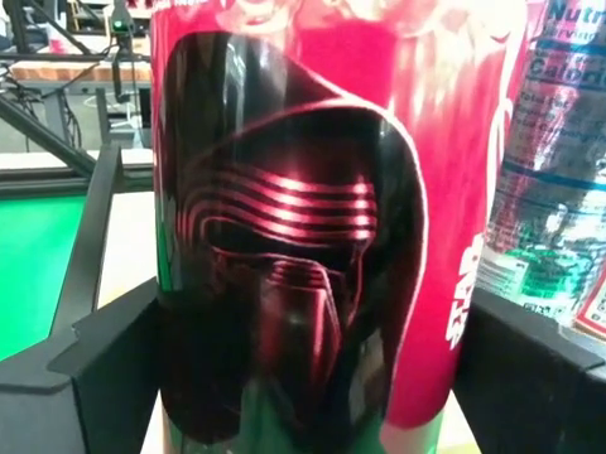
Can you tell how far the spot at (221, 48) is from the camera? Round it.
The depth is 6 cm.
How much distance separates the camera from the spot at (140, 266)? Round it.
It's roughly 19 cm from the lens.
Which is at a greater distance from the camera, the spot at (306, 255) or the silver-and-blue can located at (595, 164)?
That would be the silver-and-blue can located at (595, 164).
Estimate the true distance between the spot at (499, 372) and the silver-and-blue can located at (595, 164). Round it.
They're about 7 cm apart.
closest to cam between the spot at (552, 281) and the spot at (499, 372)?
The spot at (499, 372) is closest.
